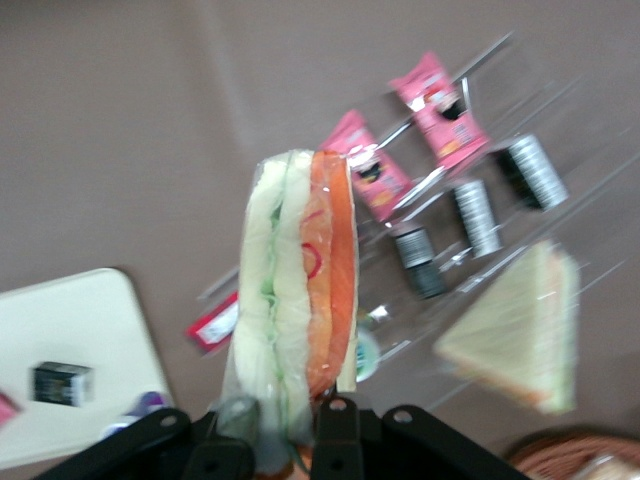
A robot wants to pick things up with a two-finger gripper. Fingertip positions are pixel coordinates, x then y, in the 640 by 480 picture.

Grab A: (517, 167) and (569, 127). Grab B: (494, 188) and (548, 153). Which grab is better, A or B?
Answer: B

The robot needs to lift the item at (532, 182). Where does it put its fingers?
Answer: [[491, 185], [552, 157]]

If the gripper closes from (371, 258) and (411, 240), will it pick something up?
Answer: No

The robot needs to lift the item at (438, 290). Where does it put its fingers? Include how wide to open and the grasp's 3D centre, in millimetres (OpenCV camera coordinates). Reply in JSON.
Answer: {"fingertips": [[390, 268], [438, 249]], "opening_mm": 54, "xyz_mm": [95, 20, 409]}

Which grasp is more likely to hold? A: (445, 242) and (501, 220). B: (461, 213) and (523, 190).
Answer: A

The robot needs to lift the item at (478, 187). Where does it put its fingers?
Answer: [[444, 222], [491, 207]]

